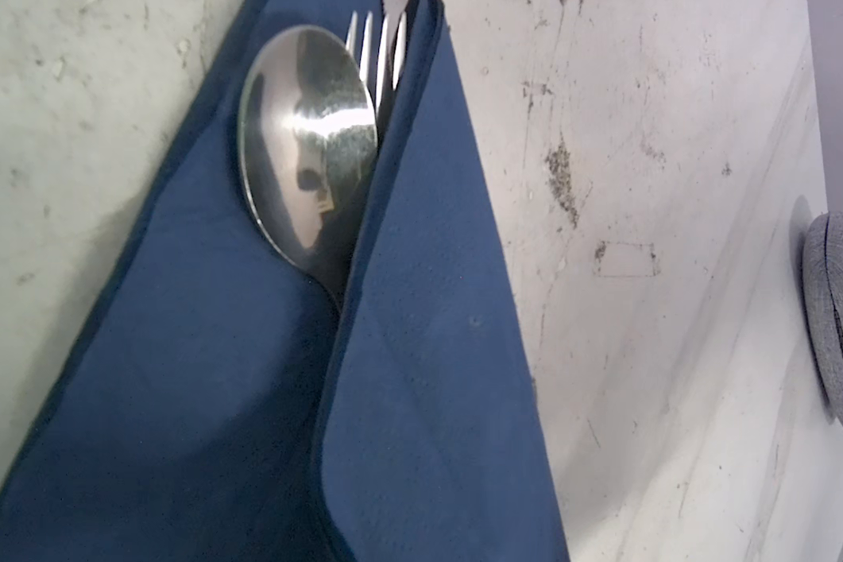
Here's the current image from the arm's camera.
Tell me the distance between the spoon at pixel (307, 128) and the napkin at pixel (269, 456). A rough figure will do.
about 0.06 m
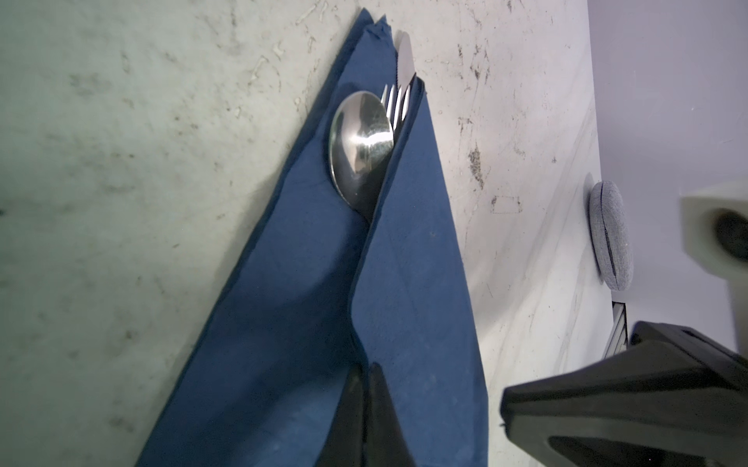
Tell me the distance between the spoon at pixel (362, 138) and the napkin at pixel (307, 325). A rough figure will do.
about 0.07 m
